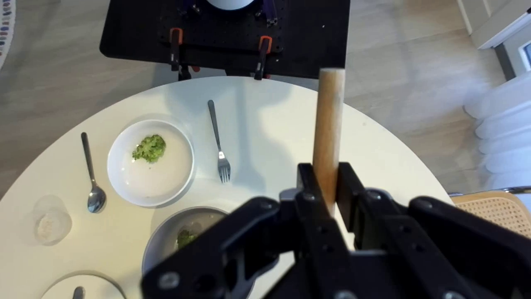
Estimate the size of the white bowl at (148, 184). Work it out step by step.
Physical size ≈ 17.8 cm
Edge pixels: (107, 168), (193, 157)
Size in the image = √((193 − 107)² + (168 − 157)²) = 87 px
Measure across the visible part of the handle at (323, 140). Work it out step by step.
Physical size ≈ 1.3 cm
Edge pixels: (314, 140), (339, 141)
Size in the image = √((339 − 314)² + (141 − 140)²) = 25 px
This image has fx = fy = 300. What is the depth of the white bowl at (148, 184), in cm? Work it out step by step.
Distance = focal length × physical size ÷ size in the image = 300 × 17.8 ÷ 87 = 61.4 cm
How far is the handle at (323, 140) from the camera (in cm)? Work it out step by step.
Distance = focal length × physical size ÷ size in the image = 300 × 1.3 ÷ 25 = 15.6 cm
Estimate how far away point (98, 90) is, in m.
1.507
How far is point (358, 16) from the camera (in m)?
1.605
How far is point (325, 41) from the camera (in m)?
0.745
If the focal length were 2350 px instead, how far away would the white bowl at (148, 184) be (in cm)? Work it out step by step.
Distance = focal length × physical size ÷ size in the image = 2350 × 17.8 ÷ 87 = 480.8 cm
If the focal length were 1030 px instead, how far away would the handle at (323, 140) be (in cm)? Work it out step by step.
Distance = focal length × physical size ÷ size in the image = 1030 × 1.3 ÷ 25 = 53.6 cm
